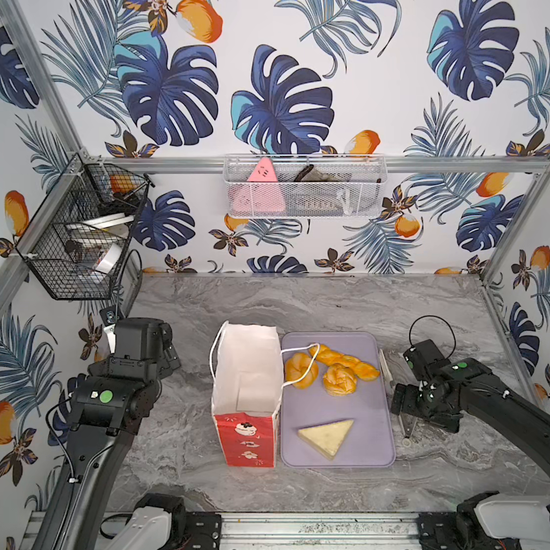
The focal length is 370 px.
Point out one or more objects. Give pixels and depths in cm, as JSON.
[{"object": "white red paper bag", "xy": [246, 366], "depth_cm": 91.5}, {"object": "braided golden bread", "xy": [339, 380], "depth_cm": 94.4}, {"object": "round golden bread roll", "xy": [302, 371], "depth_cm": 97.3}, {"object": "black wire basket", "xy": [78, 242], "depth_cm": 82.8}, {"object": "dark items in mesh basket", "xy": [342, 203], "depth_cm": 92.8}, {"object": "pink triangular item", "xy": [261, 194], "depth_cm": 88.5}]
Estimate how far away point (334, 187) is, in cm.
94.9
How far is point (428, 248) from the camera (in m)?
1.18
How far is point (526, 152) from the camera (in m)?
0.94
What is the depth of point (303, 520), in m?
0.79
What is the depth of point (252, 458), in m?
0.81
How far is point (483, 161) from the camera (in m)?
0.96
